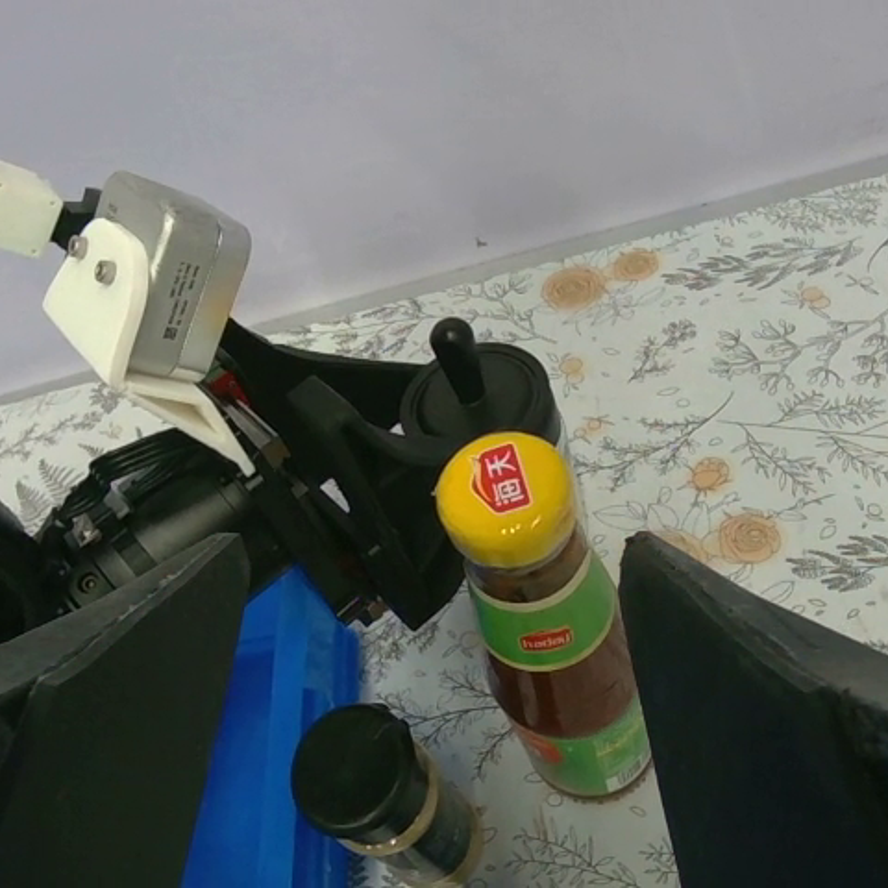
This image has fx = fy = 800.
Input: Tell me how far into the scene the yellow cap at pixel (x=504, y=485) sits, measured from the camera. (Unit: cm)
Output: 19.0
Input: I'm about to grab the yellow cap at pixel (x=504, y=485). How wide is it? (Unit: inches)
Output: 1.3
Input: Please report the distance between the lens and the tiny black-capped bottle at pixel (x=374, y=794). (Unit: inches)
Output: 9.4
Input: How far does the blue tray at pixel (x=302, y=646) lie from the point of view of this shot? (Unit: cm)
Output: 30.3
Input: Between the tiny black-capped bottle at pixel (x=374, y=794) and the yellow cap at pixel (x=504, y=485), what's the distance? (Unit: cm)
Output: 11.3
